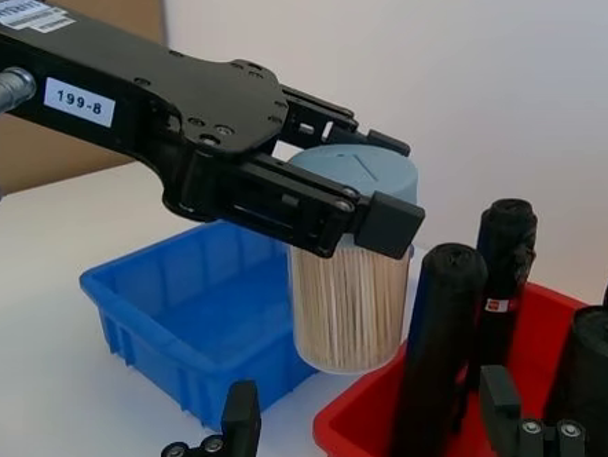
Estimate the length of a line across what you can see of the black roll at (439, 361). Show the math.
True size ~ 3.4 cm
Edges: (406, 355), (463, 366)
Size in the image = sqrt((463 - 406)**2 + (366 - 355)**2) = 58 px
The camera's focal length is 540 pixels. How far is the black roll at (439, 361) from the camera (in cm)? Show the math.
Distance from the camera = focal length * true size / size in the image = 540 * 3.4 / 58 = 31.7 cm
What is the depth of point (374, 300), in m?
0.197
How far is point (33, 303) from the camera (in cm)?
50.9
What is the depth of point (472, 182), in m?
0.578
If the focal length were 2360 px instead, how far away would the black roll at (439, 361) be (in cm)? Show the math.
Distance from the camera = focal length * true size / size in the image = 2360 * 3.4 / 58 = 138.3 cm
